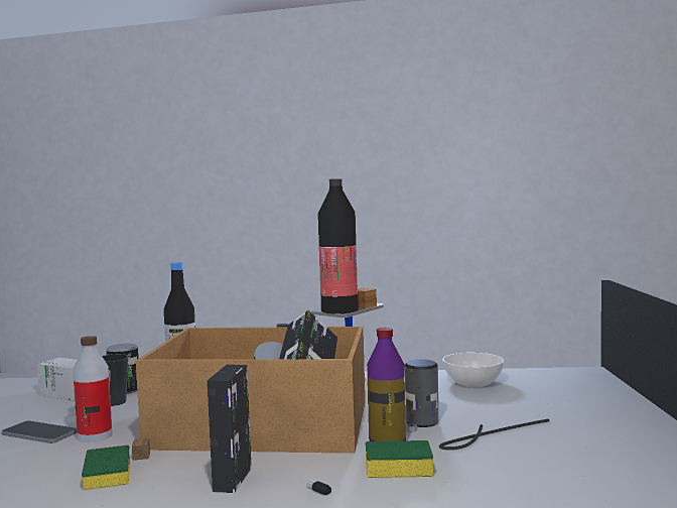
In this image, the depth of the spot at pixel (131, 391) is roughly 1.65 m.
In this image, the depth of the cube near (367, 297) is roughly 1.67 m.
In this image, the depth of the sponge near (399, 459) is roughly 1.13 m.
